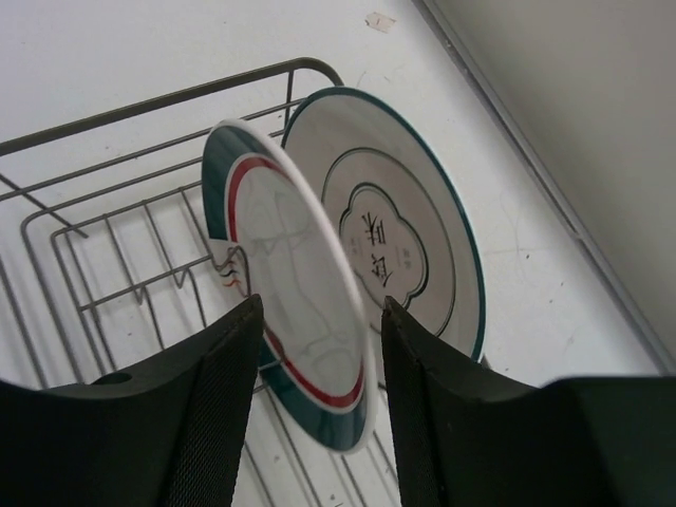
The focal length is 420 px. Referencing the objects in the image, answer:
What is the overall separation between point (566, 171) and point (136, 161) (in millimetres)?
418

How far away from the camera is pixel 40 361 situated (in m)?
0.309

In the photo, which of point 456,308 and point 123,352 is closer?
point 456,308

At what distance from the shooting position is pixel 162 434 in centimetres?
6.5

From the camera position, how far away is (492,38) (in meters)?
0.426

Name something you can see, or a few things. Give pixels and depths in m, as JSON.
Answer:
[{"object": "back plate", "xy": [386, 254], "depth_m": 0.265}]

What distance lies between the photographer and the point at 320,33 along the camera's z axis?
42.1 centimetres

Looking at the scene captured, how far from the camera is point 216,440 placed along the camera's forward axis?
9.3 centimetres

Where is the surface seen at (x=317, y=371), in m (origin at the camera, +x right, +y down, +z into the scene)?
(-0.013, 0.067, 0.248)

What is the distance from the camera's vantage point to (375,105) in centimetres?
21.1

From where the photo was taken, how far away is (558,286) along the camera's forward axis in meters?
0.413

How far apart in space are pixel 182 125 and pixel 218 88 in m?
0.126

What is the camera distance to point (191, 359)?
0.088 metres

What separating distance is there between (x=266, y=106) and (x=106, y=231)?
0.596ft

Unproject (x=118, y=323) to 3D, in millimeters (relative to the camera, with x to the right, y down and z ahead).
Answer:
(-174, 51, 325)

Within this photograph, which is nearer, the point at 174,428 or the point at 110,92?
the point at 174,428

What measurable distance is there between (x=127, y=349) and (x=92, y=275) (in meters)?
0.066

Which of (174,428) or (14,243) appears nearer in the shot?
(174,428)
